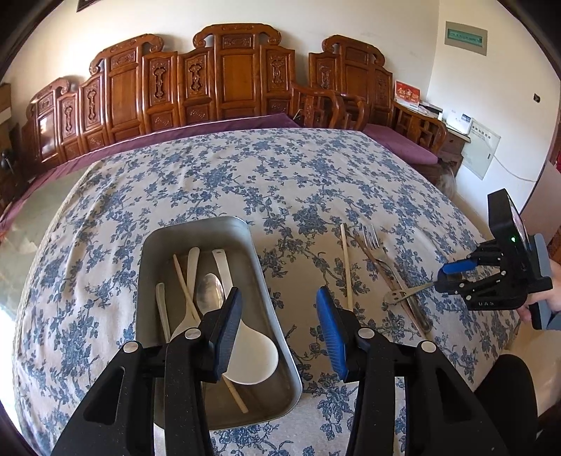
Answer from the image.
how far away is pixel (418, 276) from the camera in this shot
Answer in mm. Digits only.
265
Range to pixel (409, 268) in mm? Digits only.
274
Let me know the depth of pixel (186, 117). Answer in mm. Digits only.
1028
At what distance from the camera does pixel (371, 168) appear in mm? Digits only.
495
